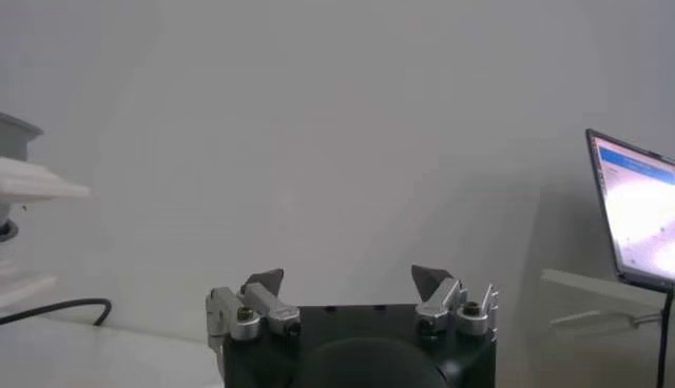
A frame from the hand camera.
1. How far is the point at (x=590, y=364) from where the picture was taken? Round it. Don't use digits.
Twenty-two inches.
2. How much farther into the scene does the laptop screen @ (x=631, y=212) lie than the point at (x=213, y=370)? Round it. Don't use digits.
Five inches.
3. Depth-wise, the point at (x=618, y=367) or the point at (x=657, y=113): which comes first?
The point at (x=618, y=367).
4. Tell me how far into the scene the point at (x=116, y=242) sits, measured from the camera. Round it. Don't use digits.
Eighteen inches.
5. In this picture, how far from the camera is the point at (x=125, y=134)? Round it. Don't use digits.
Nineteen inches.
